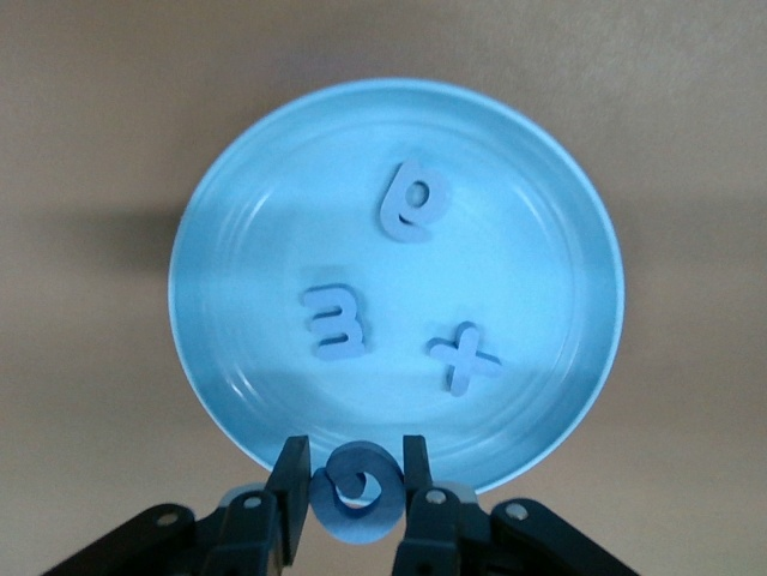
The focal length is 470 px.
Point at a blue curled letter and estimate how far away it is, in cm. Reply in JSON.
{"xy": [366, 525], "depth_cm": 14.8}
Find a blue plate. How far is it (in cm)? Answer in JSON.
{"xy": [515, 263], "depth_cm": 21.1}
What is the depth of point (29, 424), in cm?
25.8
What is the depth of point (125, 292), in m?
0.231
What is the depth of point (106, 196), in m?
0.217
